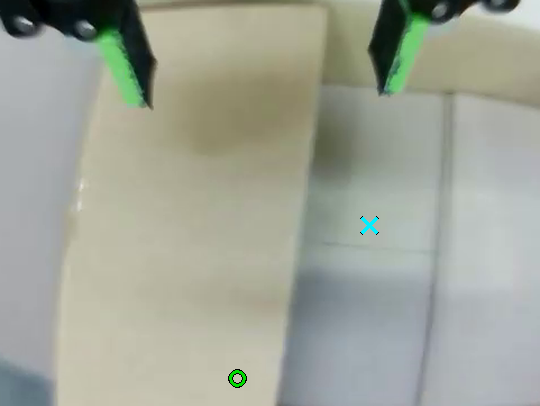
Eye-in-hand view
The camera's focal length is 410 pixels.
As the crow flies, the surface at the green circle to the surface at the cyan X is 15.3 cm.
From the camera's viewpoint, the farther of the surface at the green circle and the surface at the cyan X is the surface at the cyan X.
